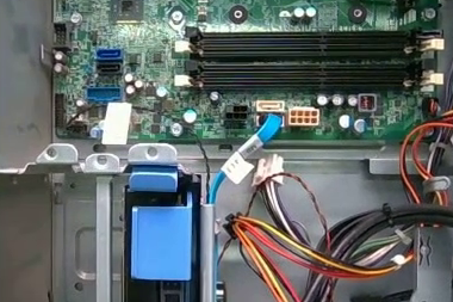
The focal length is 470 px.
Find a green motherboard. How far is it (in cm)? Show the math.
Position in the image: (208, 14)
Edge pixels: (55, 14), (438, 14)
Span in pixels = 438 - 55 = 383 px
Actual span ≈ 24.3 cm
Depth = focal length * actual span / span in pixels = 470 * 24.3 / 383 = 29.8 cm
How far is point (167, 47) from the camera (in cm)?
30.5
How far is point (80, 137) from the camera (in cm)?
31.2
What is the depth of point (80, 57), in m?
0.309
